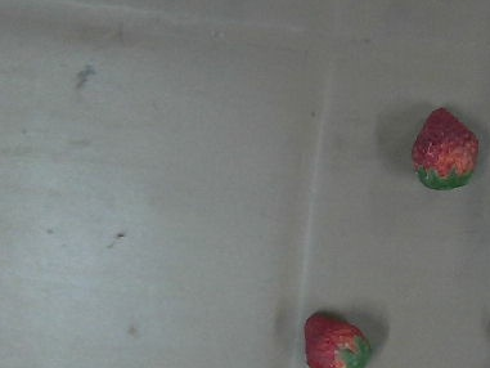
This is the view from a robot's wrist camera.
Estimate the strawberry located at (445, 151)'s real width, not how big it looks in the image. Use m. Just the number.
0.030
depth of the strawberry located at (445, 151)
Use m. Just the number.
0.277
